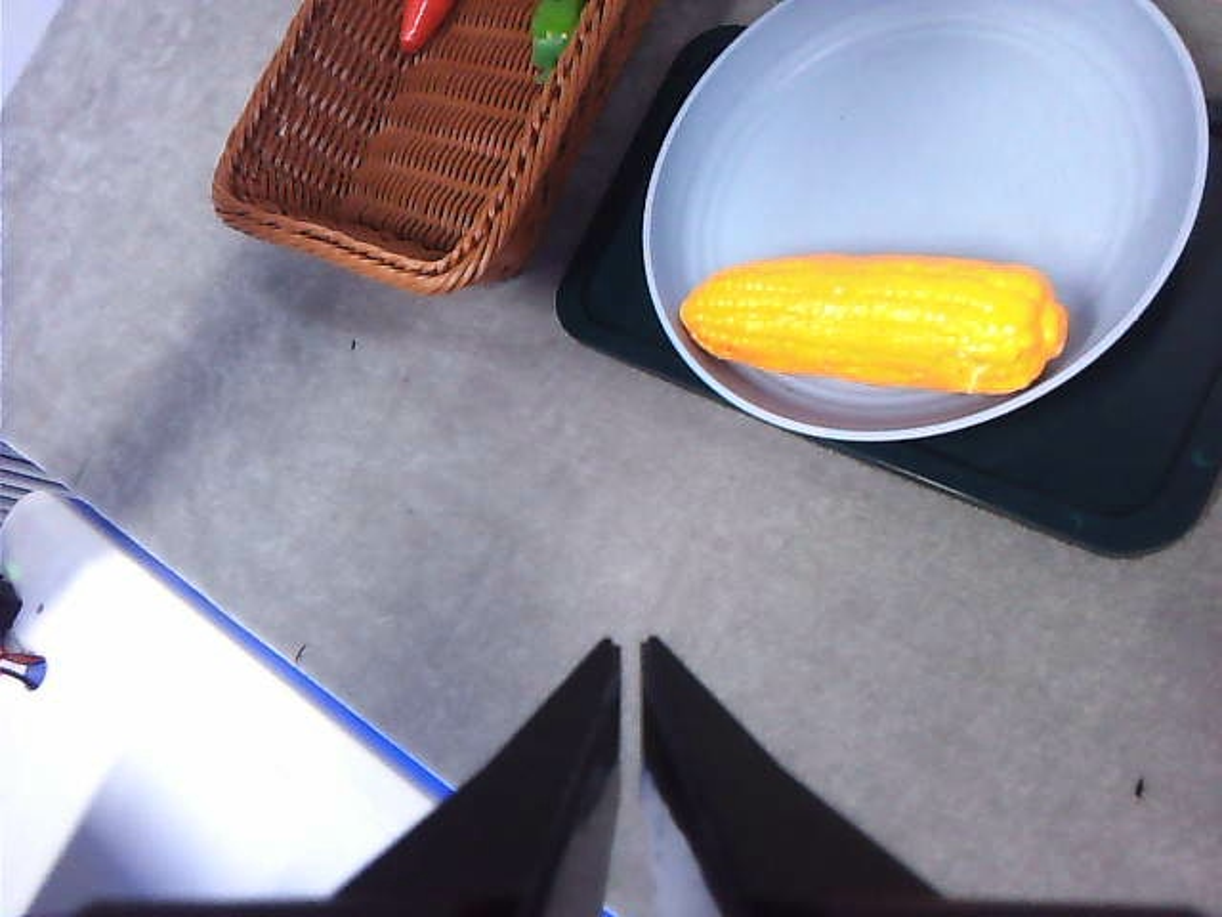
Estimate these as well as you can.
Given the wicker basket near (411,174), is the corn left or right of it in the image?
right
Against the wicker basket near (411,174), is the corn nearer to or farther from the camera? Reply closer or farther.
closer
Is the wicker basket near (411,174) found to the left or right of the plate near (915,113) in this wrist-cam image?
left
